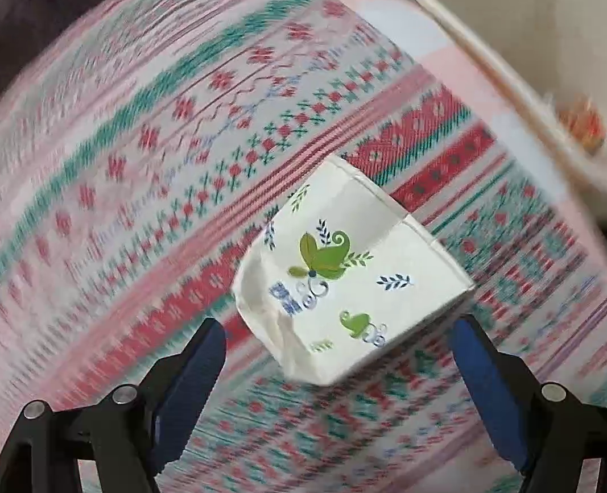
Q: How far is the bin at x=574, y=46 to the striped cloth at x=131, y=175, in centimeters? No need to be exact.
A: roughly 45 cm
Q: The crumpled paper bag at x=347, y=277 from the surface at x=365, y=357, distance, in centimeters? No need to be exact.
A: About 3 cm, straight-line.
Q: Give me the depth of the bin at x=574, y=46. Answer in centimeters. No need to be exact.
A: Its depth is about 26 cm.
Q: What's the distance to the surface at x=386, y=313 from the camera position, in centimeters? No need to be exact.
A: Roughly 12 cm.
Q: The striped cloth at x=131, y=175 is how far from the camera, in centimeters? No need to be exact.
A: It's 19 cm away.
